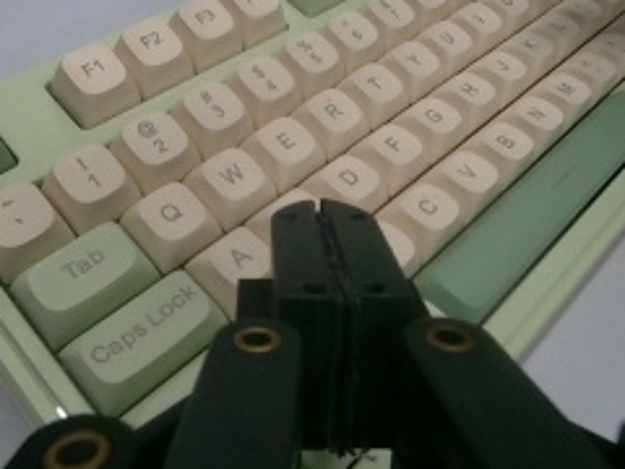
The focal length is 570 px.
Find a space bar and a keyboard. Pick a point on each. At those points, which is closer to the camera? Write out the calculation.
Space bar: at (467, 280), depth ≈ 13.4 cm
Keyboard: at (417, 79), depth ≈ 17.2 cm
Compare the depths: 13.4 < 17.2
Closer to the camera: space bar
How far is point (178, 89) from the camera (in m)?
0.160
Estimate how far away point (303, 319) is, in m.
0.074
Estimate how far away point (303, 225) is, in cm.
8.9
